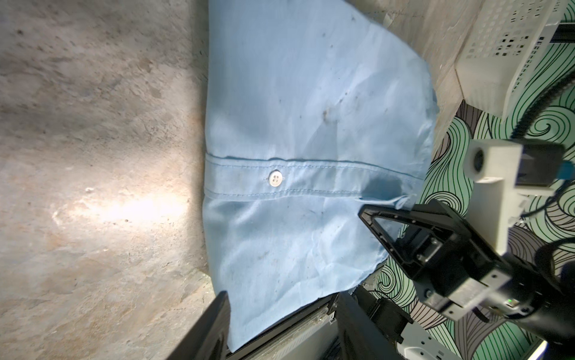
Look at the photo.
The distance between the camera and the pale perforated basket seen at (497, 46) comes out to 37 centimeters.
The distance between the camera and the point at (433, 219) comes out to 19 centimeters.
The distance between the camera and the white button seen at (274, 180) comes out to 15 centimeters.
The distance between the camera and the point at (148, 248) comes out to 15 centimeters.
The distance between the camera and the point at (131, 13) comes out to 10 centimeters.
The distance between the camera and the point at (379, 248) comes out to 24 centimeters.
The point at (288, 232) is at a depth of 17 centimeters.
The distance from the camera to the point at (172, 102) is 12 centimeters.
